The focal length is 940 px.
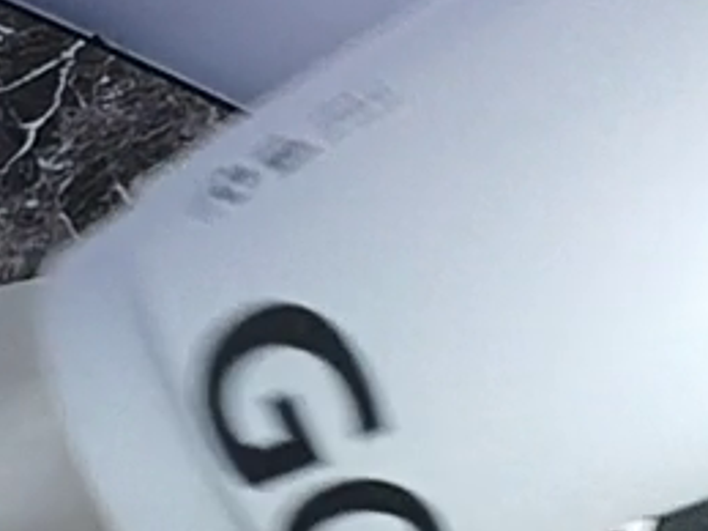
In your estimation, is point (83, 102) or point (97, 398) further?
point (83, 102)

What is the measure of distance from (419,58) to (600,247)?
29 mm

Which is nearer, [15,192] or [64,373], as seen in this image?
[64,373]

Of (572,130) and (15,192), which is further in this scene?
(15,192)

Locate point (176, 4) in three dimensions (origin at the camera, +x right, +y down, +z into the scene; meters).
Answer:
(-0.149, -0.229, 0.786)

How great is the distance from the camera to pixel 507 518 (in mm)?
101

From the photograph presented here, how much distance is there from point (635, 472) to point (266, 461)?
0.133 ft

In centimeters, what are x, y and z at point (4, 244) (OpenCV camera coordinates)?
(-21.8, -1.6, 56.1)

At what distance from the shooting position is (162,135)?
0.694 meters

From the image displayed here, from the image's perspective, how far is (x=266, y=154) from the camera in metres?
0.106

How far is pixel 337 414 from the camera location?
9.8cm

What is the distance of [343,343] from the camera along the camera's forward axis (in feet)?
0.318

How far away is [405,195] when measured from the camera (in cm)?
9.7

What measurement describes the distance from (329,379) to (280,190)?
2.1 centimetres

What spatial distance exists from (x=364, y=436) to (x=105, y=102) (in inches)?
25.28

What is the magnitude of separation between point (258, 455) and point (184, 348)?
1.4cm

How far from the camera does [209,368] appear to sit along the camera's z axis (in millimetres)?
101

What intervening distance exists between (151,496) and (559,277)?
5.2 centimetres

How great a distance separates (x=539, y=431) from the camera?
0.095 metres

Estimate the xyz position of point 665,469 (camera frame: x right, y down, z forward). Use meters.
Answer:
(0.035, 0.022, 0.099)

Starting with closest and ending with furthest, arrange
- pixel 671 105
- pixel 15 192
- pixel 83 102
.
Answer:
pixel 671 105, pixel 15 192, pixel 83 102

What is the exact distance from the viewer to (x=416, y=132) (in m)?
0.098

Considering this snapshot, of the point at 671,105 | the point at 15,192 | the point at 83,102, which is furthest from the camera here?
the point at 83,102
